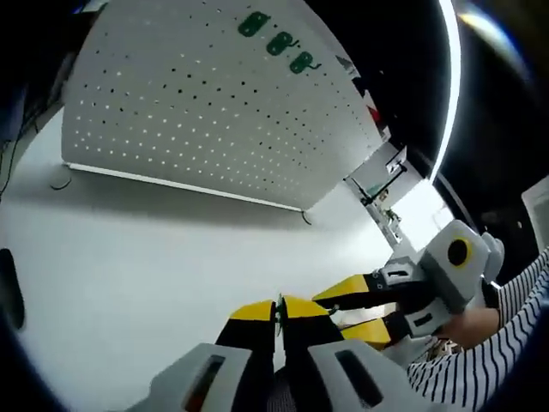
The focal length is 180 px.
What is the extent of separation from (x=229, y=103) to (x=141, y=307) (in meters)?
0.311

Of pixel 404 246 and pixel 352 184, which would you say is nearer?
pixel 352 184

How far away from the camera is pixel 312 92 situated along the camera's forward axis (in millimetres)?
266

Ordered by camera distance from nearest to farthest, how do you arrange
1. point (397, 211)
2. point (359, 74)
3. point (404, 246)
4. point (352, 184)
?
1. point (352, 184)
2. point (359, 74)
3. point (404, 246)
4. point (397, 211)

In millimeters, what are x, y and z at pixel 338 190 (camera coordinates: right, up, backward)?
(501, 189, -1380)

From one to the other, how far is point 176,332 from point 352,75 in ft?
11.397

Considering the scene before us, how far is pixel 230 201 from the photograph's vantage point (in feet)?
1.351

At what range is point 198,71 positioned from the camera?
6.77 inches

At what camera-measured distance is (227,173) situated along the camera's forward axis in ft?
1.177

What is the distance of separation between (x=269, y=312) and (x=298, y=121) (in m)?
0.325

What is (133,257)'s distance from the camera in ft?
0.619

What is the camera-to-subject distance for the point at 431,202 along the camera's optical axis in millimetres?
3784

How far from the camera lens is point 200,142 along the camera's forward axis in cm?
27.2

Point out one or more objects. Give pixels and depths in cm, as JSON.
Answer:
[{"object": "upright pegboard", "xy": [214, 112], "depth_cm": 23.7}]

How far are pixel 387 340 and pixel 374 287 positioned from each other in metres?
0.051

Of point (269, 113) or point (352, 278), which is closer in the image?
point (352, 278)

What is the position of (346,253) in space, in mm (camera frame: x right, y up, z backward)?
(287, -160, -679)

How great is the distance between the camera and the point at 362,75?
101.54 inches
